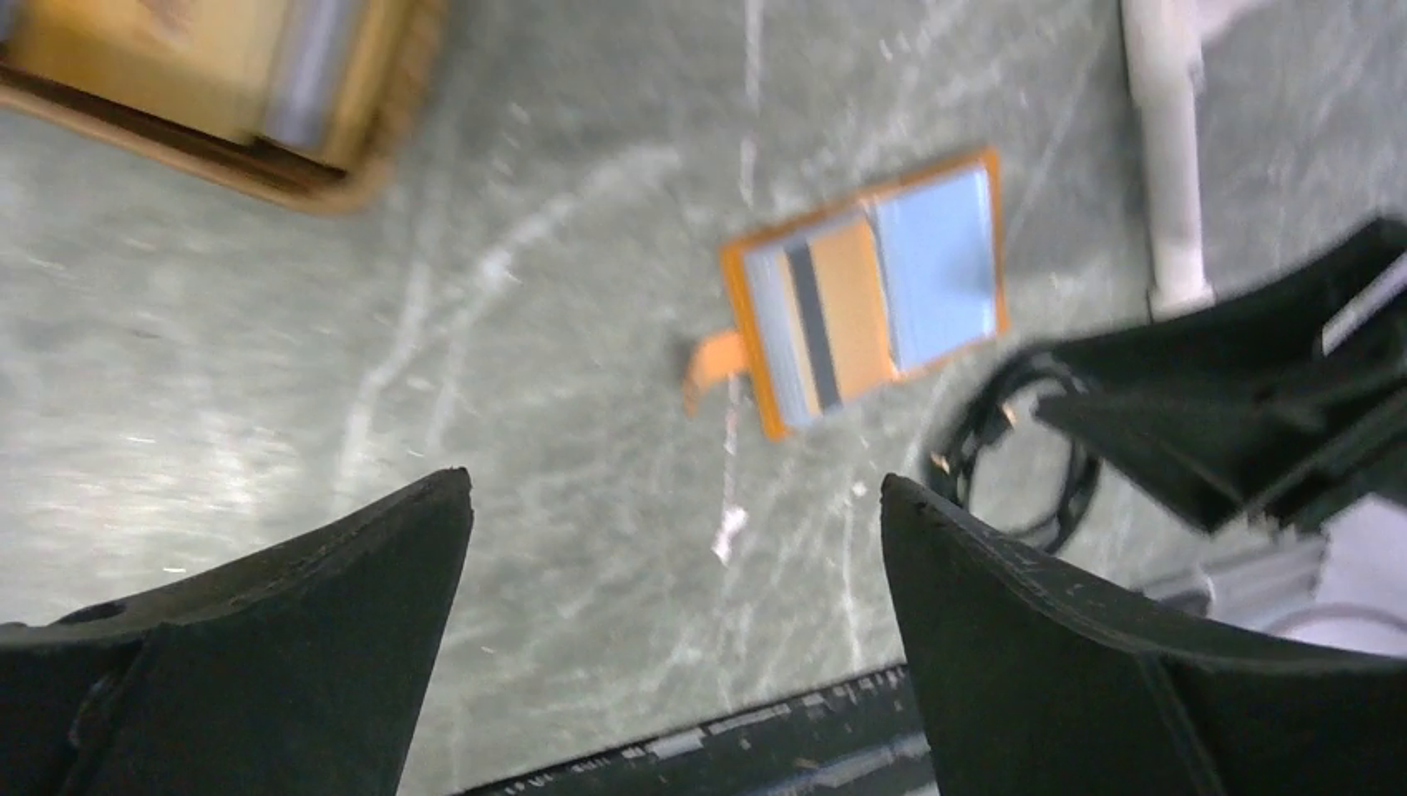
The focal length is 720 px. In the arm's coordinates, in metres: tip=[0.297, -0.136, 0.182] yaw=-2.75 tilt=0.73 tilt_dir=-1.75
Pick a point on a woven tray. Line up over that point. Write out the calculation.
Woven tray: at (261, 169)
Going straight down, the gripper lands at: (504, 334)
Offset right in the picture ≈ -0.078 m
Offset up in the picture ≈ 0.065 m
Picture right, in the arm's axes = (cos(yaw), sin(yaw)) = (cos(-2.75), sin(-2.75)) = (-0.924, -0.382)
Picture up, in the arm's axes = (-sin(yaw), cos(yaw)) = (0.382, -0.924)
Move = offset right × picture right + offset up × picture up = -0.078 × (-0.924, -0.382) + 0.065 × (0.382, -0.924) = (0.097, -0.030) m
Goal = tip + move = (0.297, -0.136) + (0.097, -0.030) = (0.394, -0.166) m
Length of the move = √(0.097² + (-0.030)²) = 0.102 m
Lined up to begin with (within 0.02 m)? 0.102 ≥ 0.02, so no
